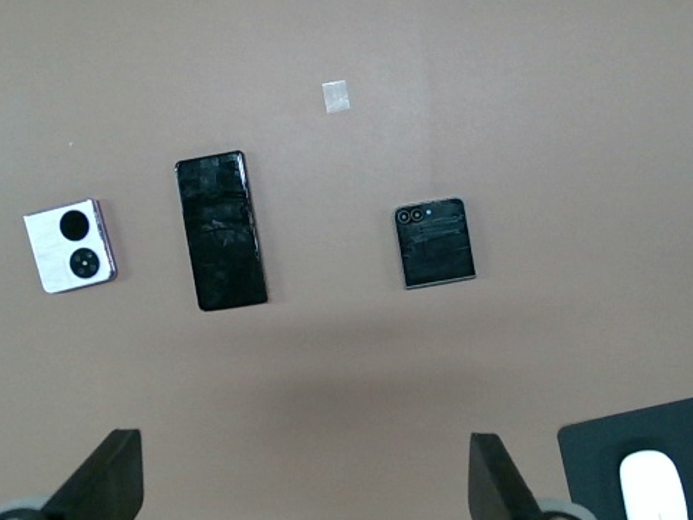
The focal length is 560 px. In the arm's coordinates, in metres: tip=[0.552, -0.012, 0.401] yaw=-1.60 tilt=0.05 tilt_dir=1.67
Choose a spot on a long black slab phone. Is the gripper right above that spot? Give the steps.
Long black slab phone: at (222, 232)
Where the gripper would land: (353, 258)
Offset right in the picture ≈ -0.133 m
Offset up in the picture ≈ 0.029 m
Picture right, in the arm's axes = (cos(yaw), sin(yaw)) = (cos(-1.60), sin(-1.60)) = (-0.029, -1.000)
Picture up, in the arm's axes = (-sin(yaw), cos(yaw)) = (1.000, -0.029)
Move = offset right · picture right + offset up · picture up = -0.133 · (-0.029, -1.000) + 0.029 · (1.000, -0.029) = (0.033, 0.132) m
New position = tip + move = (0.552, -0.012) + (0.033, 0.132) = (0.585, 0.120) m
Length of the move = √(0.033² + 0.132²) = 0.136 m
Lined up (within 0.02 m)? 0.136 ≥ 0.02, so no
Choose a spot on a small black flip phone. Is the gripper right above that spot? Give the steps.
Small black flip phone: at (434, 245)
Where the gripper would land: (353, 258)
Offset right in the picture ≈ 0.082 m
Offset up in the picture ≈ 0.013 m
Picture right, in the arm's axes = (cos(yaw), sin(yaw)) = (cos(-1.60), sin(-1.60)) = (-0.029, -1.000)
Picture up, in the arm's axes = (-sin(yaw), cos(yaw)) = (1.000, -0.029)
Move = offset right · picture right + offset up · picture up = 0.082 · (-0.029, -1.000) + 0.013 · (1.000, -0.029) = (0.011, -0.082) m
New position = tip + move = (0.552, -0.012) + (0.011, -0.082) = (0.563, -0.094) m
Length of the move = √(0.011² + (-0.082)²) = 0.083 m
Lined up (within 0.02 m)? 0.083 ≥ 0.02, so no
